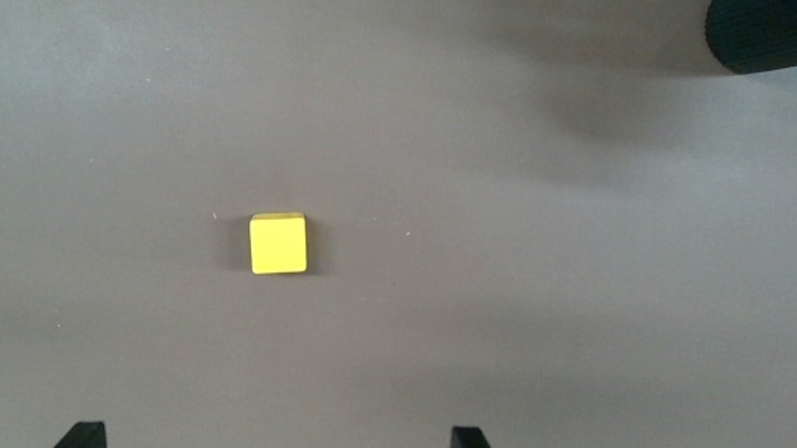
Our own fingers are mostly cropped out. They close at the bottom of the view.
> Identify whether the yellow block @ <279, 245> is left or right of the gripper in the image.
Left.
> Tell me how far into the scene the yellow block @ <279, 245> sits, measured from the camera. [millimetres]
~531 millimetres.
